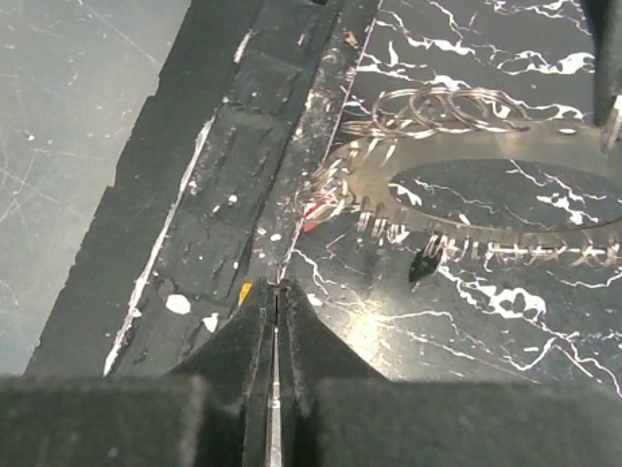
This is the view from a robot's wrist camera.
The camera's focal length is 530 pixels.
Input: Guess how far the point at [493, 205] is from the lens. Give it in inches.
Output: Looking through the camera, the point at [493, 205] is about 17.1 in away.
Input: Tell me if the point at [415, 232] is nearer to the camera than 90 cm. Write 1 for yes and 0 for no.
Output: 1
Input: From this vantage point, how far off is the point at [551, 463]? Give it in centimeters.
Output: The camera sees the point at [551, 463] at a depth of 3.1 cm.
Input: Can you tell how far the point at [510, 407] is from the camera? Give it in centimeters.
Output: The point at [510, 407] has a depth from the camera of 3.3 cm.
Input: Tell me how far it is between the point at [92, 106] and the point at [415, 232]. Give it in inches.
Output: Measured in 3D, the distance from the point at [92, 106] to the point at [415, 232] is 10.9 in.
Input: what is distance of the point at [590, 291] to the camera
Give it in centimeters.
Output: The camera is separated from the point at [590, 291] by 42.9 cm.
